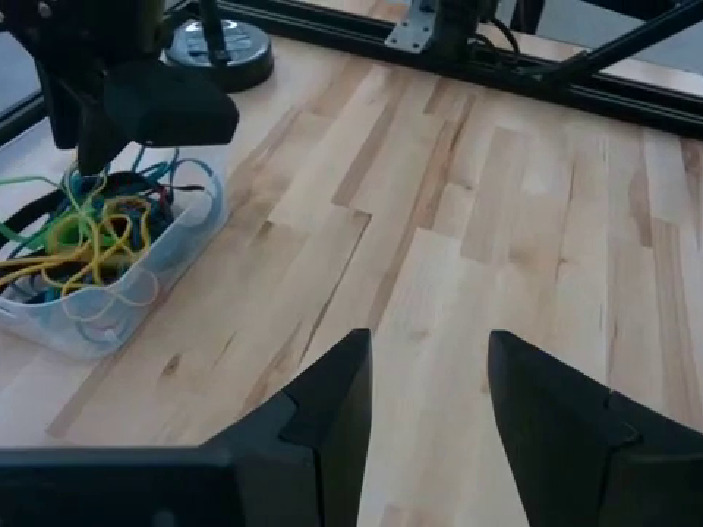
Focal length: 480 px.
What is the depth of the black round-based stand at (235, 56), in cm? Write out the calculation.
Physical size ≈ 12.9 cm
Edges: (177, 29), (270, 73)
Apparent size = sqrt((270 - 177)^2 + (73 - 29)^2) = 103 px
Distance from the camera = focal length * physical size / apparent size = 480 * 12.9 / 103 = 60.1 cm
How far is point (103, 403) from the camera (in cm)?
31.2
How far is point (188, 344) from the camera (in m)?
0.34
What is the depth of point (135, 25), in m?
0.26
